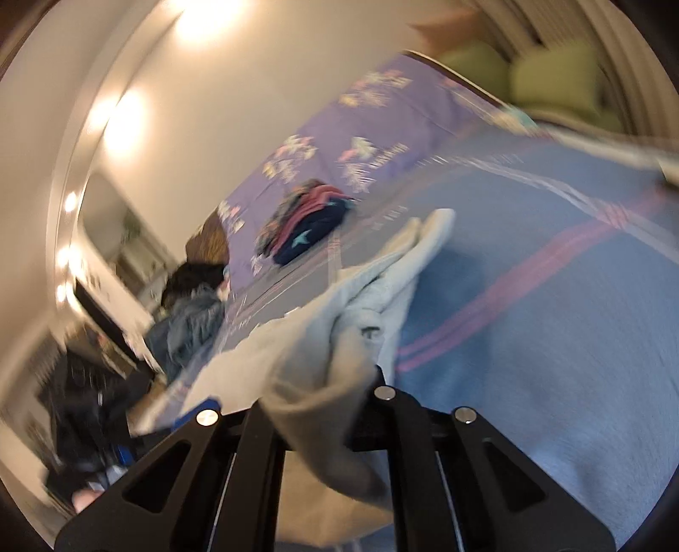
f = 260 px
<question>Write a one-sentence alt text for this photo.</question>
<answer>A tilted view of a gripper holding a pale piece of cloth over a bed with a blue cover.</answer>
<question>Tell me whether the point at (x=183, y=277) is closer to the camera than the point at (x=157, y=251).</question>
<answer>Yep.</answer>
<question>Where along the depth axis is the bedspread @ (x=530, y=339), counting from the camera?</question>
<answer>0.12 m.</answer>
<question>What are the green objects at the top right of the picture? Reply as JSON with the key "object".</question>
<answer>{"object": "cushions"}</answer>
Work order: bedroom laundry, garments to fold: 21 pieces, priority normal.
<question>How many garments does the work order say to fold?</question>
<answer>21 pieces</answer>
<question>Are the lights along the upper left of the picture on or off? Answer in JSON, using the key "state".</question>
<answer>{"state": "on"}</answer>
